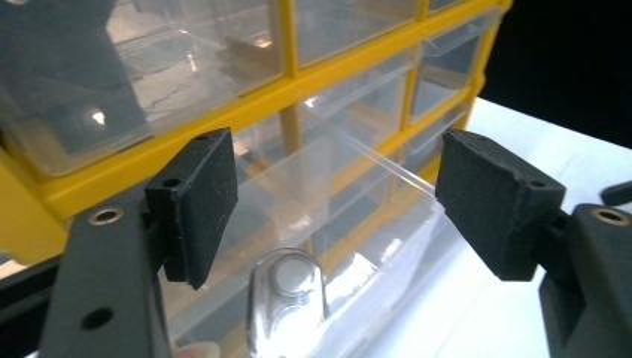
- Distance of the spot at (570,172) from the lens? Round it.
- Approx. 0.43 metres
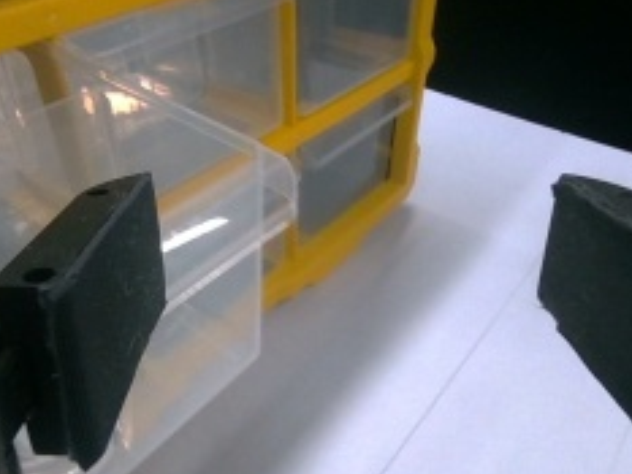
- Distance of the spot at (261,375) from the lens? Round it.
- Approx. 0.34 metres
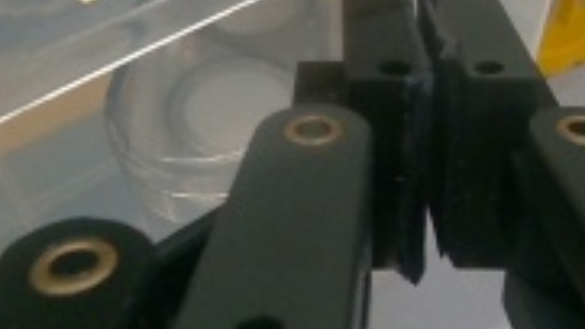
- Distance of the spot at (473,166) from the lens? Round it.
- Approx. 0.09 metres
